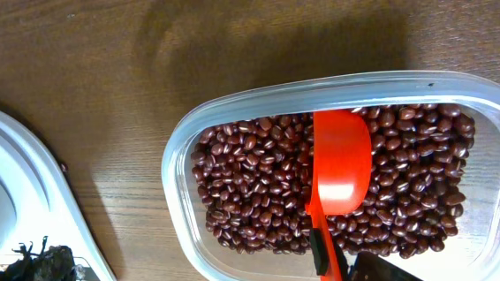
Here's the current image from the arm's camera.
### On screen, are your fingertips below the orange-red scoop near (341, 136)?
Yes.

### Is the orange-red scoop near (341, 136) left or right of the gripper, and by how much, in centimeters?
Right 6 cm.

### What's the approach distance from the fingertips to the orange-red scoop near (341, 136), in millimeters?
53 mm.

